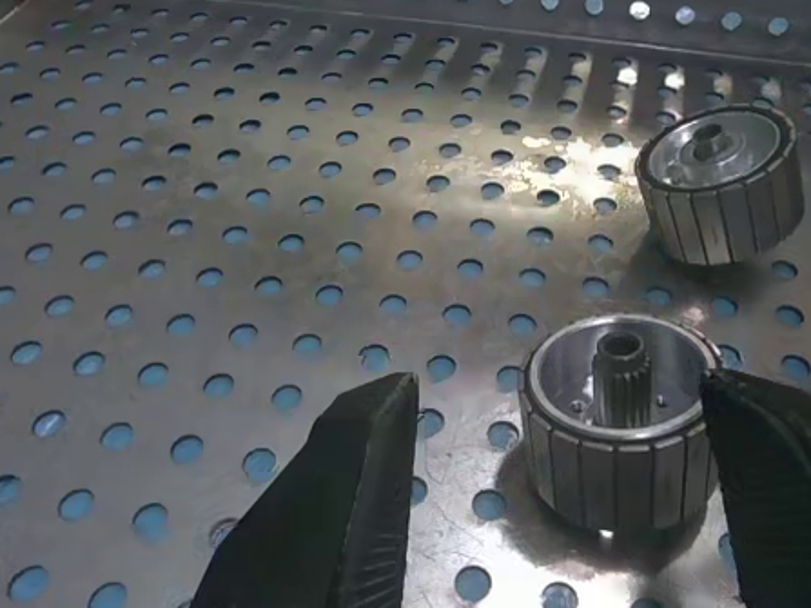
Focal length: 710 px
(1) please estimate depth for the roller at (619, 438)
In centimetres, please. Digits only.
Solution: 11.2
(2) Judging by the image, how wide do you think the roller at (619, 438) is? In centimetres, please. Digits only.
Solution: 3.0
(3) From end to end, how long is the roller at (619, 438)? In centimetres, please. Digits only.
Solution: 4.3
